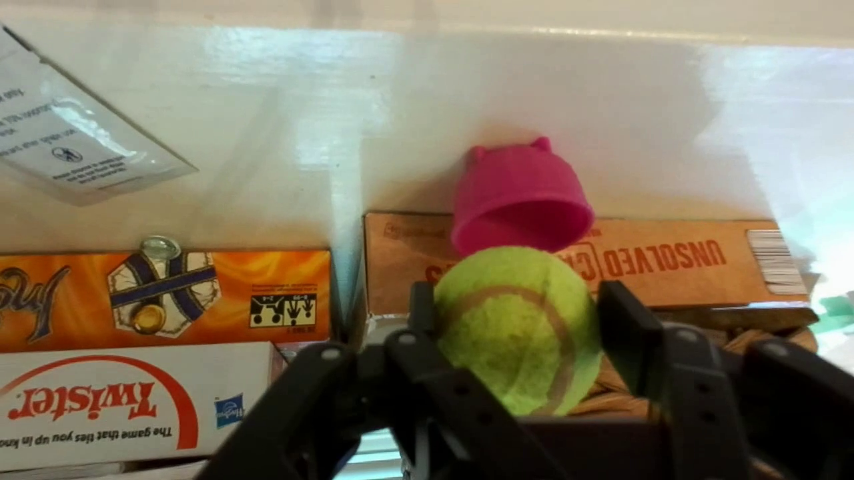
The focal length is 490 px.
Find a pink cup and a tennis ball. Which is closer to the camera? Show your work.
Pink cup: at (511, 217), depth ≈ 21.8 cm
Tennis ball: at (517, 322), depth ≈ 14.6 cm
Comparison: 14.6 < 21.8
Closer: tennis ball
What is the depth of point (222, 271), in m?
0.258
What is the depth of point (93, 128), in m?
0.169
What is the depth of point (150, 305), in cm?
24.6
